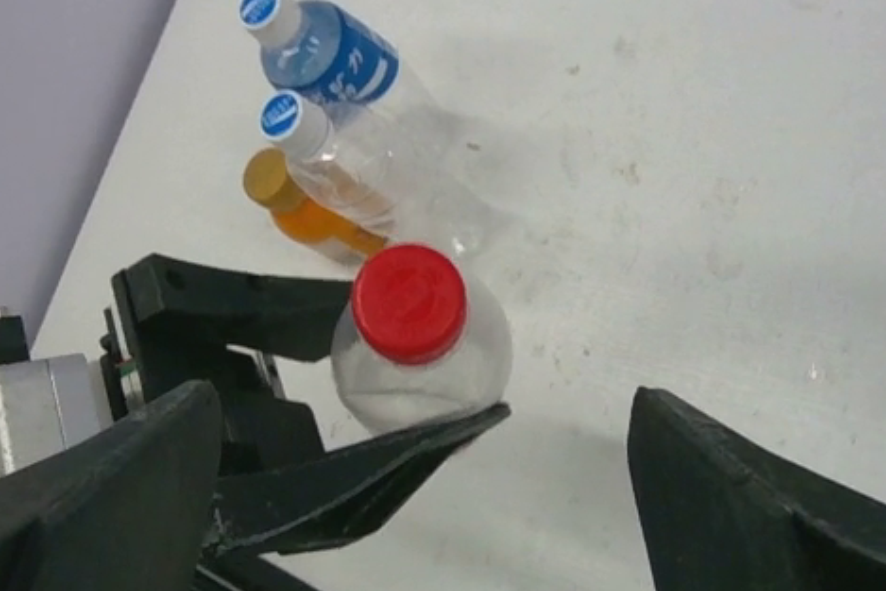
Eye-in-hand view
If this photo were rotated 90 degrees clockwise, would the blue-and-white bottle cap seen at x=269, y=10 be above or below the red cap seen at x=407, y=299?
above

If the blue-and-white bottle cap seen at x=269, y=10 were knocked directly away from the red cap seen at x=407, y=299, would it slide toward the right or left edge of the picture?
left

